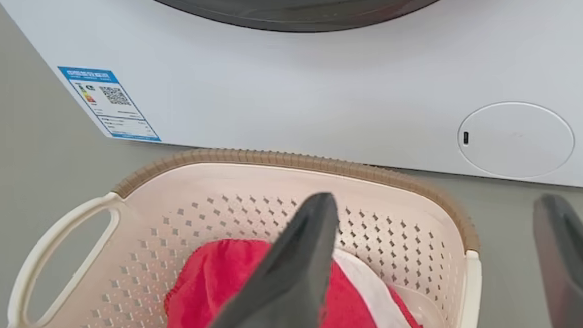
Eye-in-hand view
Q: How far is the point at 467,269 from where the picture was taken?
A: ~31.5 cm
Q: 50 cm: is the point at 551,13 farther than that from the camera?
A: no
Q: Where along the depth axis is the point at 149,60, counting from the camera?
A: ~54.4 cm
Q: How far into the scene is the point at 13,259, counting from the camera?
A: ~64.5 cm
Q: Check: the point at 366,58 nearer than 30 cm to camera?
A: no
